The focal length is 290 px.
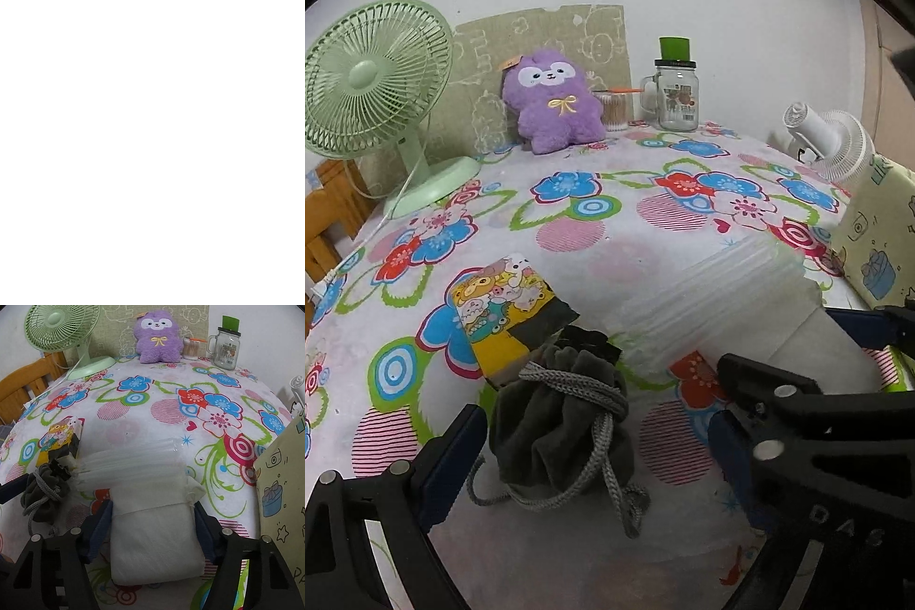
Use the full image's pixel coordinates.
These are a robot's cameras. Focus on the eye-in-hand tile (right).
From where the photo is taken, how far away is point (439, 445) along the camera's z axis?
7.4 cm

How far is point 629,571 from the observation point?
7.5 centimetres

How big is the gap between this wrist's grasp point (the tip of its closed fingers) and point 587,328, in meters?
0.044

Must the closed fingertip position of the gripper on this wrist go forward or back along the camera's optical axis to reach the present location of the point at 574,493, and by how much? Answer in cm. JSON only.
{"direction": "back", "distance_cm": 5.5}

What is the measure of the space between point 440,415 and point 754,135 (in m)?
0.924

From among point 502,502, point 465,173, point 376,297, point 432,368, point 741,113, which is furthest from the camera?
point 741,113

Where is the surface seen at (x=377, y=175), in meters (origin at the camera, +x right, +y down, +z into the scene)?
(-0.446, -0.269, 0.387)

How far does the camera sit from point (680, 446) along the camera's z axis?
110 millimetres

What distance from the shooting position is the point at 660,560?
0.255ft

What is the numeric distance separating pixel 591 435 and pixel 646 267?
125 millimetres

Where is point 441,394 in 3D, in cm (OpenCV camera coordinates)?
(-9.2, 4.8, 13.3)

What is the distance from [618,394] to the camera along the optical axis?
0.098m

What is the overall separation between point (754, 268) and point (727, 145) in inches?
13.37

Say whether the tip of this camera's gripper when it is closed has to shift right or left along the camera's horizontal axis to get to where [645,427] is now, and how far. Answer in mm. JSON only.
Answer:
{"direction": "right", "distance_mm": 23}

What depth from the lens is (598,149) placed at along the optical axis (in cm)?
38.4

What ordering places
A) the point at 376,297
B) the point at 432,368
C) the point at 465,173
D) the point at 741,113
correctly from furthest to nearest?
the point at 741,113, the point at 465,173, the point at 376,297, the point at 432,368

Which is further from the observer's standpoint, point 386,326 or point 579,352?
point 386,326

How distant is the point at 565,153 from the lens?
0.382 metres

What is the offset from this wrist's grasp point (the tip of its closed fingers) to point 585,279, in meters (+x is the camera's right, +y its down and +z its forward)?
(-0.009, -0.061, 0.057)

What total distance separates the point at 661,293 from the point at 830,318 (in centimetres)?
10.0

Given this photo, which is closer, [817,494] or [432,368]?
[817,494]

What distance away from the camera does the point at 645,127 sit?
467mm

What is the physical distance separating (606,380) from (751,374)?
2.20 inches

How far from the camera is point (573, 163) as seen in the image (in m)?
0.343

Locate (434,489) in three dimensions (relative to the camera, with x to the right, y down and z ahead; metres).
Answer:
(-0.050, 0.052, 0.059)

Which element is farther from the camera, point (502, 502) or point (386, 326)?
point (386, 326)

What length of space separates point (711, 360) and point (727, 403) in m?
0.024
